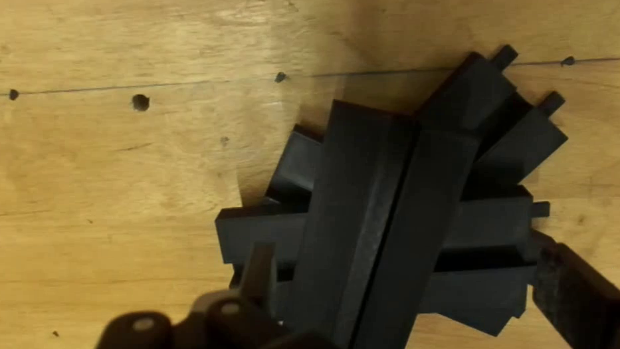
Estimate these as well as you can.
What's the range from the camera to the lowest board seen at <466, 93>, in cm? Roughly 23.6cm.
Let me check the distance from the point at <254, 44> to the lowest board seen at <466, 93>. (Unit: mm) Somewhere around 107mm.
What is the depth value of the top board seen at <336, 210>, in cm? It's roughly 22.8cm from the lens.
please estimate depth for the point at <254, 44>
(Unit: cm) 24.6cm or so.
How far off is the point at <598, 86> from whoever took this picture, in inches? About 9.5in.
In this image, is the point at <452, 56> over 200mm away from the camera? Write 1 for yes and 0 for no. 1
